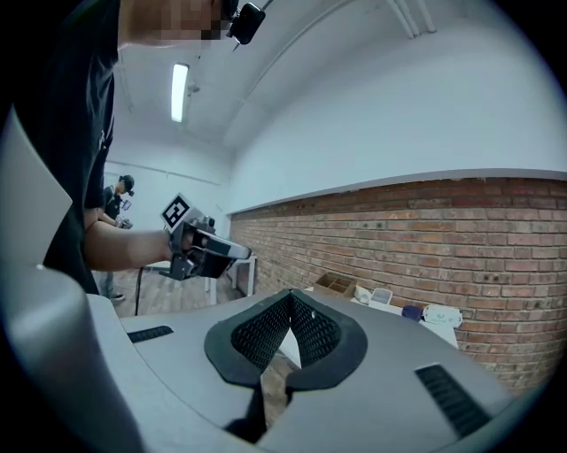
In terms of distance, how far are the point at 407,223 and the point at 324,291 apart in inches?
22.38

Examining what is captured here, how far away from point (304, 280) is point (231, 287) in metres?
1.750

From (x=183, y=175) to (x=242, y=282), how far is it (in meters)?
2.620

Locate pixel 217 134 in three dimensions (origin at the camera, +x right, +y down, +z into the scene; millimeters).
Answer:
(-1613, -2098, 2561)

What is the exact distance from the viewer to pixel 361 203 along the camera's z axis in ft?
2.561

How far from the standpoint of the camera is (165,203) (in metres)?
2.250

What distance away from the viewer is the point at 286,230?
4.369ft

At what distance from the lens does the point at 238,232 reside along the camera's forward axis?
8.026 ft

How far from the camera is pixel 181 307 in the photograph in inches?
50.43

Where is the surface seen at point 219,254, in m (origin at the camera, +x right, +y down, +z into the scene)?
(-0.118, 0.052, 0.215)

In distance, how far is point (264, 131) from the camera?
1867mm

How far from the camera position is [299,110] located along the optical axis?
1199 mm

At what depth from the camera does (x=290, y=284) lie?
3.864 ft

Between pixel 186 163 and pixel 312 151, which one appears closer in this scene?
pixel 312 151

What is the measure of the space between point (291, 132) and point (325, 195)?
85.2 centimetres

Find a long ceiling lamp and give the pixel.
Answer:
(180, 90)

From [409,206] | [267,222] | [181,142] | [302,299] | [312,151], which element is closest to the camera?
[302,299]

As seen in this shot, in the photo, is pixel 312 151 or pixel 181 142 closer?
pixel 312 151
